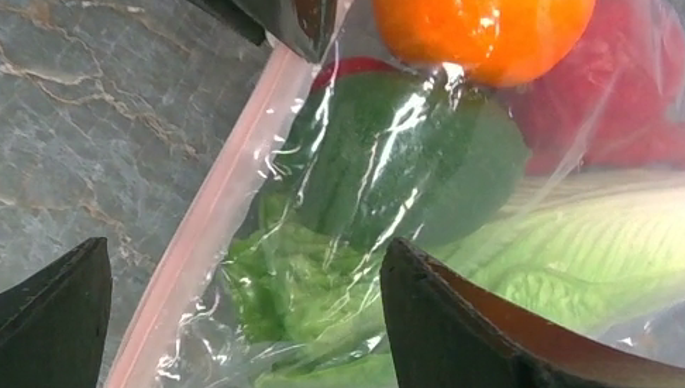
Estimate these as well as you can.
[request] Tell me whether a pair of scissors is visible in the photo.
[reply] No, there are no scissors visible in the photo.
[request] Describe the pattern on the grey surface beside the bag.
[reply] The grey surface has a marbled, stone-like pattern with thin pale and brownish veins.
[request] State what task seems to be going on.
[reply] Handling a clear bag of produce
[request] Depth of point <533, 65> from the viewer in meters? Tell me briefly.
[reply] 0.21 metres from the camera.
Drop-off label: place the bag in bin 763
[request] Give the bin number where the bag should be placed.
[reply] The bag should be placed in bin 763.
